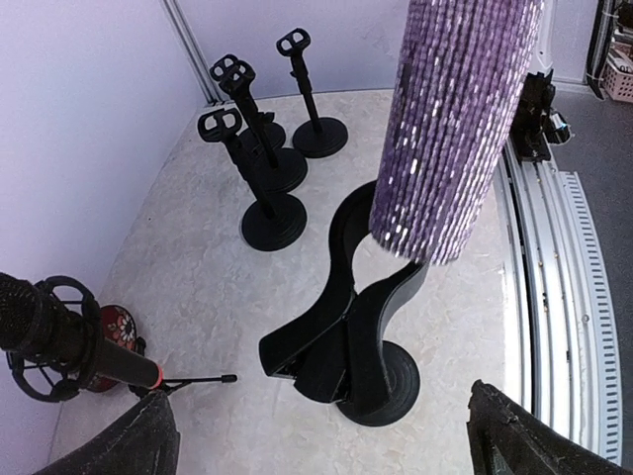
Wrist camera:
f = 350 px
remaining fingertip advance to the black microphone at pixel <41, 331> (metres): 0.064
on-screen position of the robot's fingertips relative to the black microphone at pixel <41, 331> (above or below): below
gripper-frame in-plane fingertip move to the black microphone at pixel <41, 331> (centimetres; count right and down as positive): [-17.8, 4.1]
